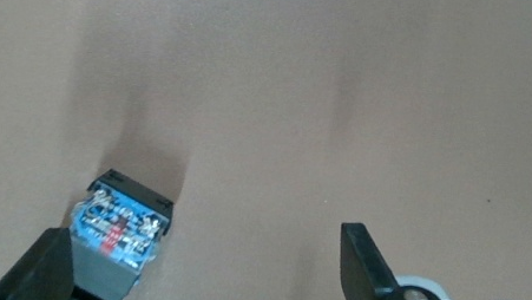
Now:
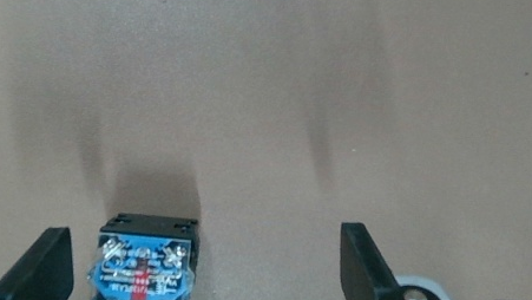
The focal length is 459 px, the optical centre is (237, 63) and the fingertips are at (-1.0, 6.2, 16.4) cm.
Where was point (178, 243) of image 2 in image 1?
[157, 218]
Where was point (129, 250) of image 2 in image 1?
[115, 206]
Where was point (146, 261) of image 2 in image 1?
[126, 221]
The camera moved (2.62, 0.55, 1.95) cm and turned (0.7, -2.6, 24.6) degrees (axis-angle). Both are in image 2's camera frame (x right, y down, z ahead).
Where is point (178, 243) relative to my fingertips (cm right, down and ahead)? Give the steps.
Match in image 1: (157, 218)
Lens distortion: small
Corrected for the turn = (157, 218) rotated by (-0.7, 2.6, -24.6) degrees = (250, 238)
Shift in x = 250 - 178 = 72 px
Pixels from centre = 250 - 237 = 13 px
Depth = (focal length · move right - pixels from centre · move ahead) / shift = (459 · 2.62 - 13 · 1.95) / 72 = (1202.58 - 25.35) / 72 = 1177.23 / 72 = 16.4 cm
Right of the camera = (x - centre x) · depth / focal length = (178 - 237) · 16.4 / 459 = -2.1 cm
Down from the camera = (y - centre y) · depth / focal length = (243 - 63) · 16.4 / 459 = 6.4 cm
From the fingertips = (right, down, depth) - fingertips = (-2.1, 6.4, 16.4) - (-1.0, 6.2, 16.4) = (-1.1, 0.2, 0.0) cm
If I closed now, would that point be between the fingertips? yes
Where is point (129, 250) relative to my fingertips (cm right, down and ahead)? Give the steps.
Match in image 1: (115, 206)
Lens distortion: small
Corrected for the turn = (115, 206) rotated by (-0.7, 2.6, -24.6) degrees = (207, 244)
Shift in x = 207 - 129 = 78 px
Pixels from centre = 207 - 237 = -30 px
Depth = (focal length · move right - pixels from centre · move ahead) / shift = (459 · 2.62 - (-30) · 1.95) / 78 = (1202.58 - (-58.5)) / 78 = 1261.08 / 78 = 16.2 cm
Right of the camera = (x - centre x) · depth / focal length = (129 - 237) · 16.2 / 459 = -3.8 cm
Down from the camera = (y - centre y) · depth / focal length = (250 - 63) · 16.2 / 459 = 6.6 cm
From the fingertips = (right, down, depth) - fingertips = (-3.8, 6.6, 16.2) - (-1.0, 6.2, 16.4) = (-2.8, 0.4, -0.2) cm
If I closed now, would that point be between the fingertips? maybe
